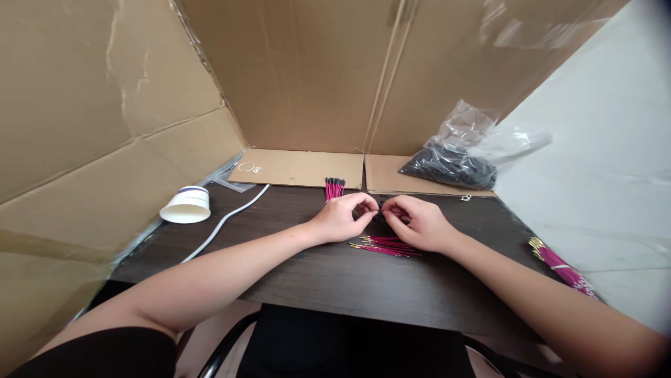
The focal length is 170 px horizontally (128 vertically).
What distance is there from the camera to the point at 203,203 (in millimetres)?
350

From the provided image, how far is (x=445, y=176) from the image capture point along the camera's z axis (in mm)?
414

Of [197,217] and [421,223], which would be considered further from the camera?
[197,217]

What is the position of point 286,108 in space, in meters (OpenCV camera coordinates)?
(-0.112, -0.278, 0.434)

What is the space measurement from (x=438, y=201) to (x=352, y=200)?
27.6cm

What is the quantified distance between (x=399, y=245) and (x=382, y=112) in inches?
16.21

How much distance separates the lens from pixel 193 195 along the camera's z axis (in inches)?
13.67

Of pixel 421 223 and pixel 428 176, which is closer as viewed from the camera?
pixel 421 223

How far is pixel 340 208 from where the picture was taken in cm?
26.9

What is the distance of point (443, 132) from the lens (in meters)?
0.41

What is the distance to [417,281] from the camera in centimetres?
27.2

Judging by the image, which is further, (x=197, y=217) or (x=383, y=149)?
(x=383, y=149)

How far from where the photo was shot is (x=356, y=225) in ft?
0.93

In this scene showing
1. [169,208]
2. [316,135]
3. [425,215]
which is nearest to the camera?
[425,215]

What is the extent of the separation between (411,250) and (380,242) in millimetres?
57

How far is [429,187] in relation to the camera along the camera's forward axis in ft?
1.45

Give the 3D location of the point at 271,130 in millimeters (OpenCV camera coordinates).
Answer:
(-173, -235, 495)

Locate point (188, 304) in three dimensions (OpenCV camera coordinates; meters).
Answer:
(-0.167, 0.180, 0.198)

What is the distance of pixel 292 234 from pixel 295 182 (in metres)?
0.22

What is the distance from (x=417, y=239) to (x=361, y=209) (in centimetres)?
11.8

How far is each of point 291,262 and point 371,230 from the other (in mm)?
204

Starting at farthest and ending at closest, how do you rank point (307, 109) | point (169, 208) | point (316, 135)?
point (316, 135)
point (307, 109)
point (169, 208)

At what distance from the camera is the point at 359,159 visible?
522 millimetres
